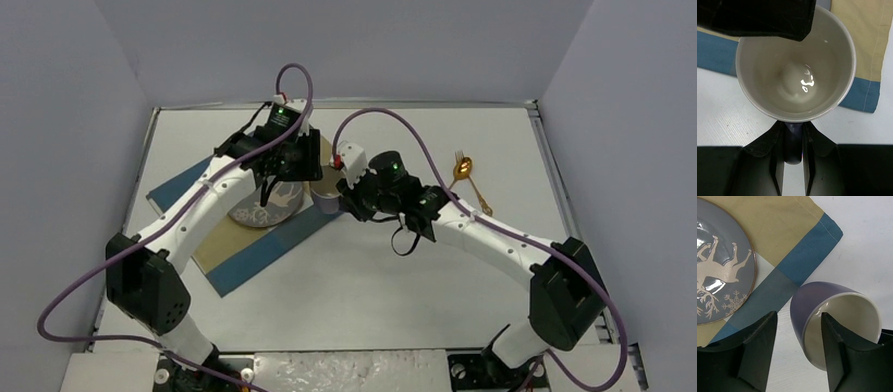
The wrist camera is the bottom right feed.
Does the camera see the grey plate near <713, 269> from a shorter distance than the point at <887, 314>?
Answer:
yes
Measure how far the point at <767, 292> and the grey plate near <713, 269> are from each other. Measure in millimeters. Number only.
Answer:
104
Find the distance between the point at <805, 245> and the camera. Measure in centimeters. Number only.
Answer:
32.0
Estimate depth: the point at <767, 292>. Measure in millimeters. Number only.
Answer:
319
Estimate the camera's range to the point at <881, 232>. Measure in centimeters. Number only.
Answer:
35.1
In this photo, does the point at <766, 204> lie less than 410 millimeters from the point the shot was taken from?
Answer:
yes
